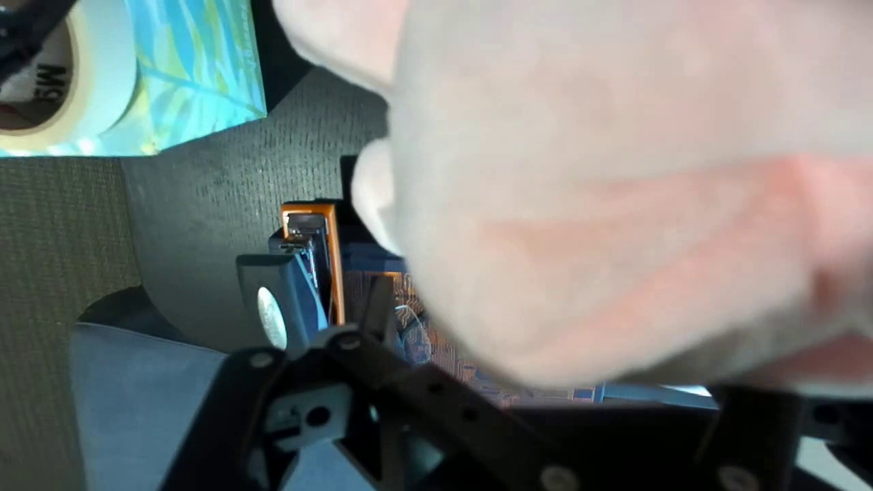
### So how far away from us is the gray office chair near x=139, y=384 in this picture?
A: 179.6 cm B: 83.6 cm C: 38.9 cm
B

